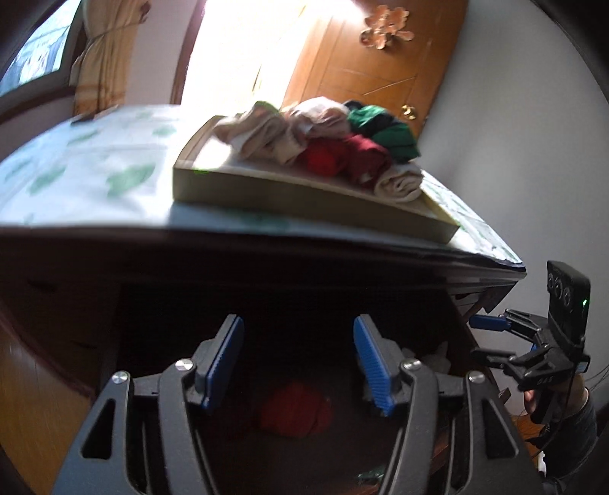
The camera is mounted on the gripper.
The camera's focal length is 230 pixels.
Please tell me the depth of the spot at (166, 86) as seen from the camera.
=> 72.6cm
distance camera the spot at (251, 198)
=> 16.3cm
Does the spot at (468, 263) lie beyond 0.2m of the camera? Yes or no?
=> Yes
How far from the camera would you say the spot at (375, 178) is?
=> 27.0cm
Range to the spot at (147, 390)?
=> 6.3cm
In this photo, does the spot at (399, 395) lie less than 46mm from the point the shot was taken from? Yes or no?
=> No
